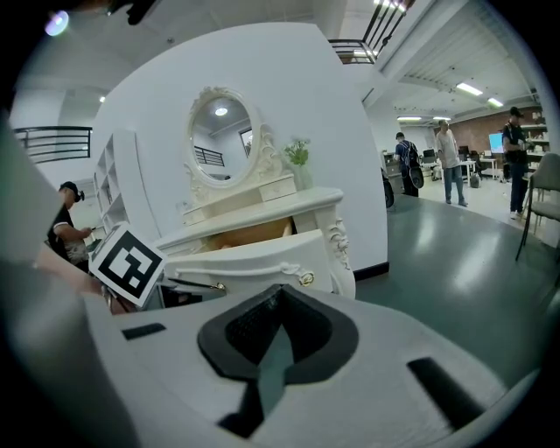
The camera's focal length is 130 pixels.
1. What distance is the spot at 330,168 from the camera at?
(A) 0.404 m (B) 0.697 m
(B) 0.697 m
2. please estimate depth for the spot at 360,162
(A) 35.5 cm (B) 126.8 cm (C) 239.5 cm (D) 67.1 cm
(D) 67.1 cm
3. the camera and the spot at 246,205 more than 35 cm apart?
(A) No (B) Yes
(B) Yes
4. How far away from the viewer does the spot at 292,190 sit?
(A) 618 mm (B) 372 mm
(A) 618 mm
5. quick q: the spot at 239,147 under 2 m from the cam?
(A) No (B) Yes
(B) Yes
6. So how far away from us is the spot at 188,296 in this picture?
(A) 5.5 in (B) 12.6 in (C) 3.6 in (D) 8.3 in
(A) 5.5 in
